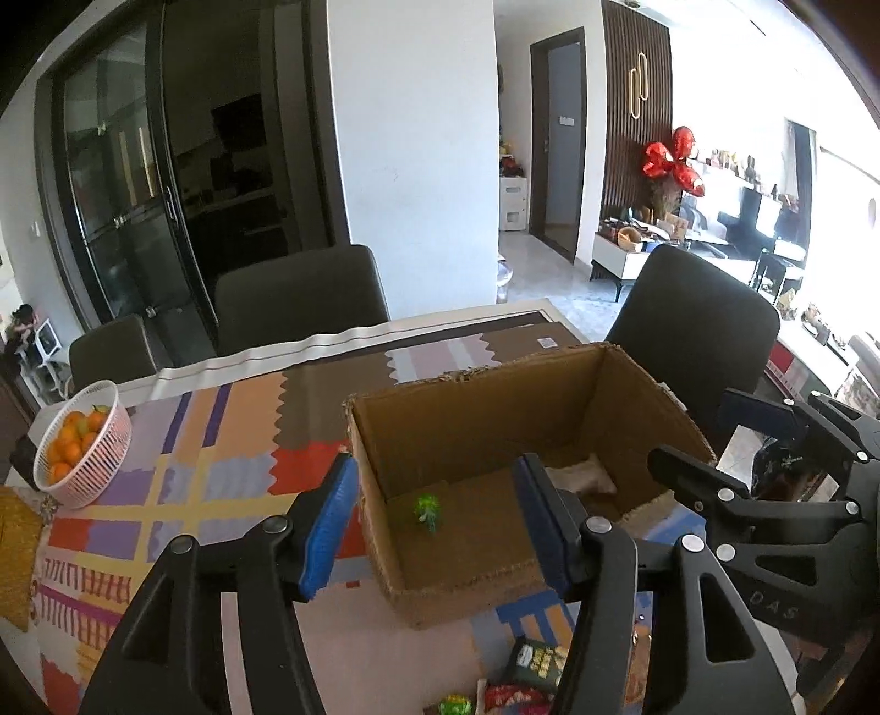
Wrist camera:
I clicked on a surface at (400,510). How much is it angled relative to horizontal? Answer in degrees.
6
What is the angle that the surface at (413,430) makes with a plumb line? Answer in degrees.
1
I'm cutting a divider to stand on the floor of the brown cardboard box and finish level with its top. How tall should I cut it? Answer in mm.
144
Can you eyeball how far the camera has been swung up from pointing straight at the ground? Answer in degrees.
53
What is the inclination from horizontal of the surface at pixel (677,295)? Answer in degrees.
65
